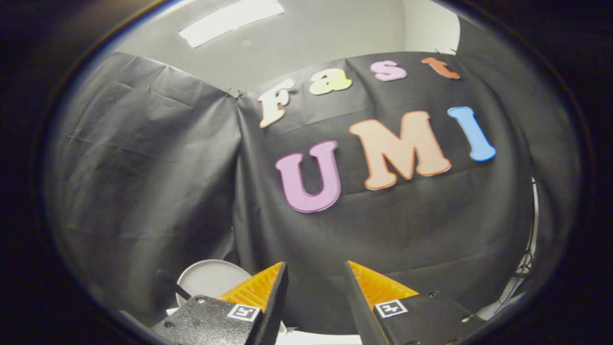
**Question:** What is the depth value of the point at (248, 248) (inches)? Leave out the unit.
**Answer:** 27.0

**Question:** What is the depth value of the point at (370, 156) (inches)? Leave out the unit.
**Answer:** 26.6

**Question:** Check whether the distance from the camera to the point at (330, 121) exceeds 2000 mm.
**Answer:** No

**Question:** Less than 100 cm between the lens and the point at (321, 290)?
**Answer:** Yes

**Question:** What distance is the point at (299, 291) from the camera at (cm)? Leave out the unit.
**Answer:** 59.5

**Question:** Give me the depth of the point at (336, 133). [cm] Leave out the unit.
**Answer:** 78.6

